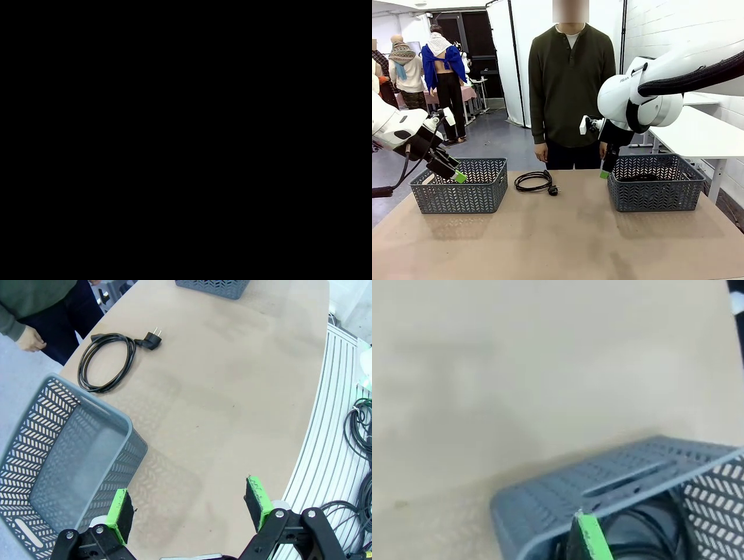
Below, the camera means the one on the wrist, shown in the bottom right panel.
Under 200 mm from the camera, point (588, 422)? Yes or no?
no
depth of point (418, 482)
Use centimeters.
Maybe 31.5 cm.
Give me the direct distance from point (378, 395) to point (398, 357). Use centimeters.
My estimate is 3.6 cm.
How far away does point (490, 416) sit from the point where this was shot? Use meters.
Around 0.332 m.
